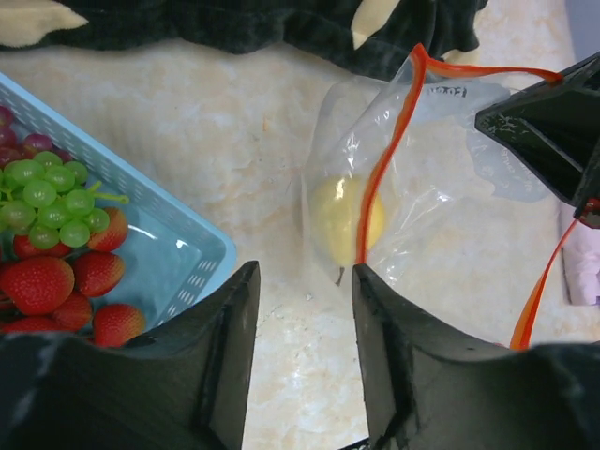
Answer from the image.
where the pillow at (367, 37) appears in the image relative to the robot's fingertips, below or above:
above
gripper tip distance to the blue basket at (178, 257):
22.0 cm
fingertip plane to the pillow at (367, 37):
30.6 cm
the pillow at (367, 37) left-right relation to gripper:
right
